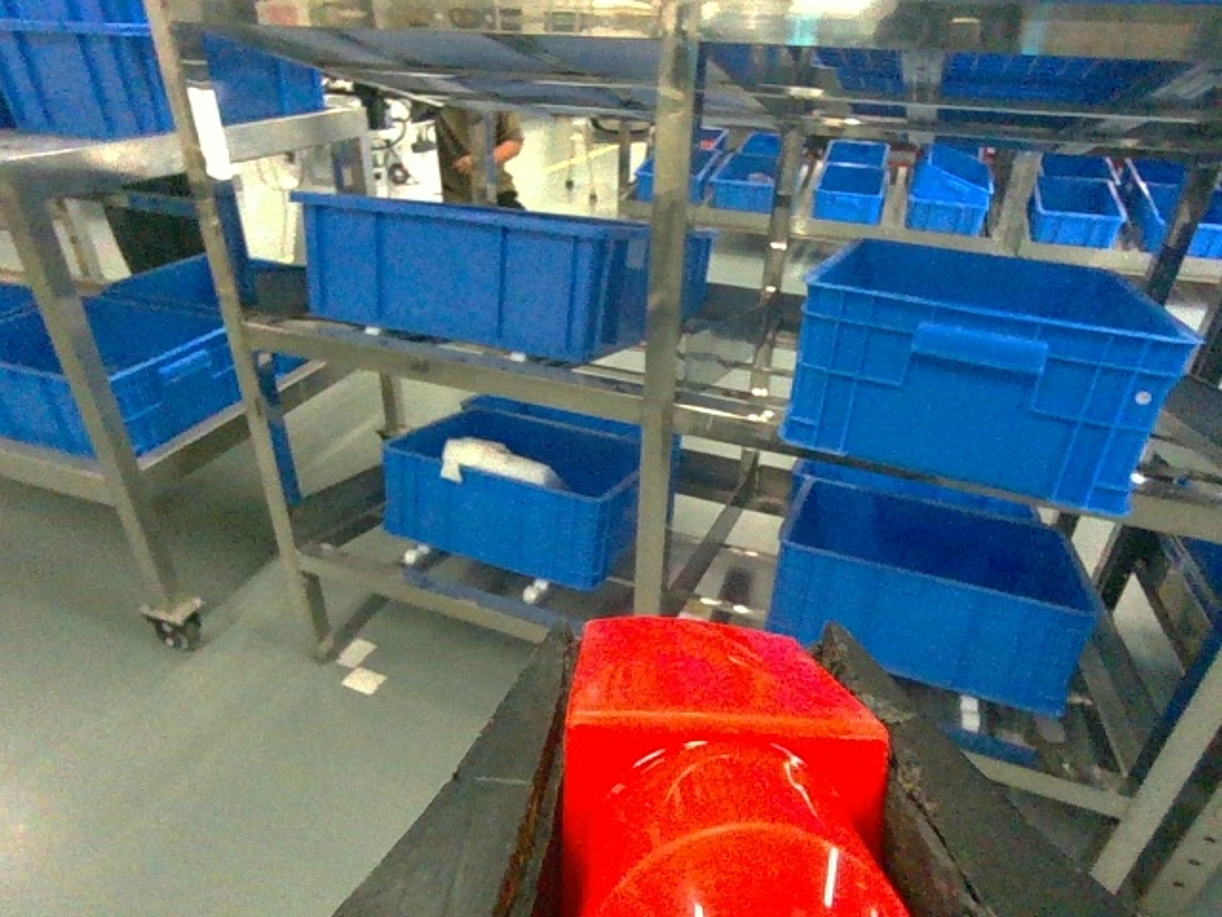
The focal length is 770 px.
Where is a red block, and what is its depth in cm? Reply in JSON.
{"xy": [716, 765], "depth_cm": 7.1}
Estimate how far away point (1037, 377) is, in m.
0.651
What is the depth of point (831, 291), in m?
0.693
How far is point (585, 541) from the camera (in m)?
1.210
